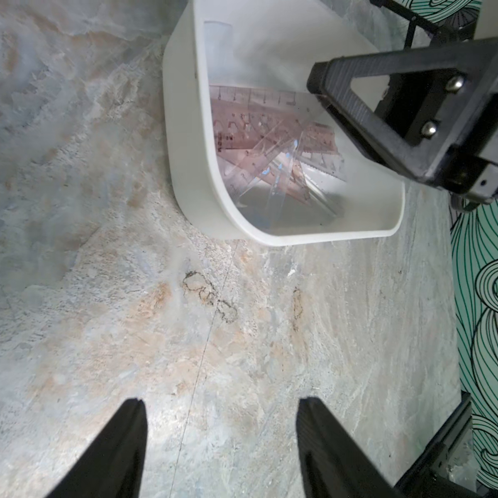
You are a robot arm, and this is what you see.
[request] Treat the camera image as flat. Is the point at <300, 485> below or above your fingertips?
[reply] below
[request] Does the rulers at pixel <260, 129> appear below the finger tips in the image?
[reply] no
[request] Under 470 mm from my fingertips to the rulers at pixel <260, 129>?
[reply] yes
